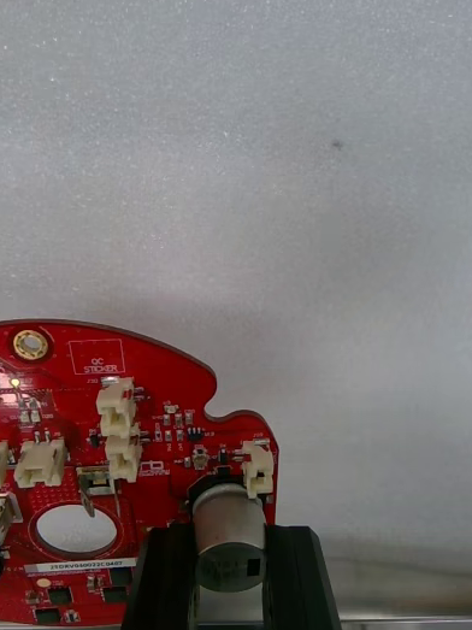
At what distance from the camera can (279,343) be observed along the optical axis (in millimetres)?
149

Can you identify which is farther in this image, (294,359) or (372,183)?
(294,359)

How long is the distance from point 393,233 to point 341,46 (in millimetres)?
52

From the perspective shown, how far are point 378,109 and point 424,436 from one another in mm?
113

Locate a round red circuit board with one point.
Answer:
(100, 451)

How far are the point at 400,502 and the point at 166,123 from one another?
15.9 cm

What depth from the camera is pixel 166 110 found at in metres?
0.12

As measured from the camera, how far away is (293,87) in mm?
119

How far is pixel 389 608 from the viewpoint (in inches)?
7.61

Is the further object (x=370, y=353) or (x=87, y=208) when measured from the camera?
(x=370, y=353)

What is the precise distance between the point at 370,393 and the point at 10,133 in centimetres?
13.2

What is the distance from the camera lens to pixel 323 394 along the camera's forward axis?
0.16 meters

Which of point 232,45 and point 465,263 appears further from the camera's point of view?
point 465,263

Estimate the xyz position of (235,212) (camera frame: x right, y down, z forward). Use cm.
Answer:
(0.0, -2.8, 13.1)

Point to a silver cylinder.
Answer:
(229, 519)

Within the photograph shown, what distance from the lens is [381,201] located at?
134 mm

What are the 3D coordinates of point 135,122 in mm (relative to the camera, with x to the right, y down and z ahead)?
(-25, -48, 118)

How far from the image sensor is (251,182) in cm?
12.8

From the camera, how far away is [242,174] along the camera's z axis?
12.7 cm
